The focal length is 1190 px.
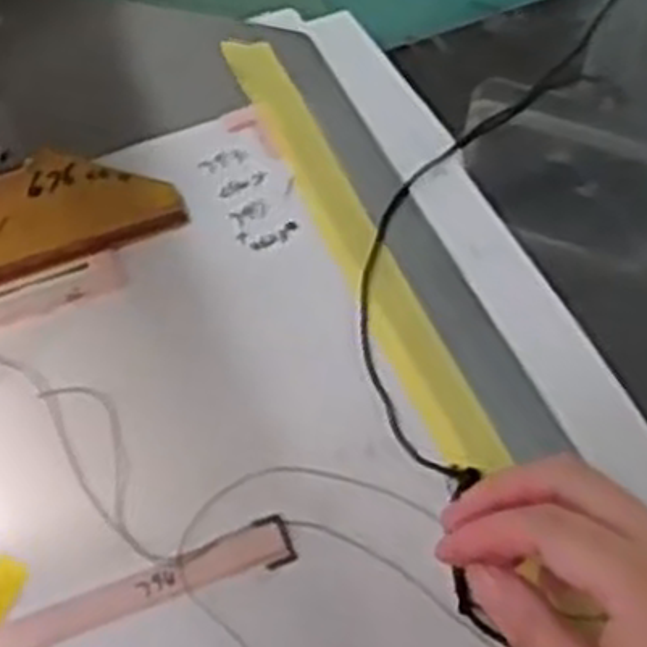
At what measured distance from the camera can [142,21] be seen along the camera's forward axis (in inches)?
23.53

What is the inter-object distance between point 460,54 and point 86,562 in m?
0.313

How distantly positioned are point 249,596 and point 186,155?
8.10 inches

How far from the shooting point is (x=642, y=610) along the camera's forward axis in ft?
1.332

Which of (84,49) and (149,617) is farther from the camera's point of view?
(84,49)

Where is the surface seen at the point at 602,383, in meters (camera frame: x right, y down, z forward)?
(0.109, 0.021, 0.510)

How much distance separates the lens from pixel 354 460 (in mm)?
492

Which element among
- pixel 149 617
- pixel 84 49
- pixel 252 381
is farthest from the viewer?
pixel 84 49

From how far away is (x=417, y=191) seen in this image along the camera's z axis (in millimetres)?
561

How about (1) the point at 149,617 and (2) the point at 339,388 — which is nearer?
(1) the point at 149,617

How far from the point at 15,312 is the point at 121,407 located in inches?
2.59

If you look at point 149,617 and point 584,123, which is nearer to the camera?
point 149,617

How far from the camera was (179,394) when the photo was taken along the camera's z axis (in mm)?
502

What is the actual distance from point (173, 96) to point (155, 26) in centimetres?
4.7

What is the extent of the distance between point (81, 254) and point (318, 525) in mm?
159

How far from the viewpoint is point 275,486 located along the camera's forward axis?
485mm

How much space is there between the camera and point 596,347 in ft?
1.717

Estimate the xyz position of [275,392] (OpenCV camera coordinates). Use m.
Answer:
(-0.021, 0.028, 0.504)

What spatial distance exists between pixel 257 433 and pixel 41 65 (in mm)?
216

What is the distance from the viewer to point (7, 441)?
485 mm

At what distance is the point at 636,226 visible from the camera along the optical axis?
562mm

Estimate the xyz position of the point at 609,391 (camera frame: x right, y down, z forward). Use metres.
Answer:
(0.111, 0.024, 0.509)

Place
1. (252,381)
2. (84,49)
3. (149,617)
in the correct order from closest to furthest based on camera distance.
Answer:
(149,617)
(252,381)
(84,49)
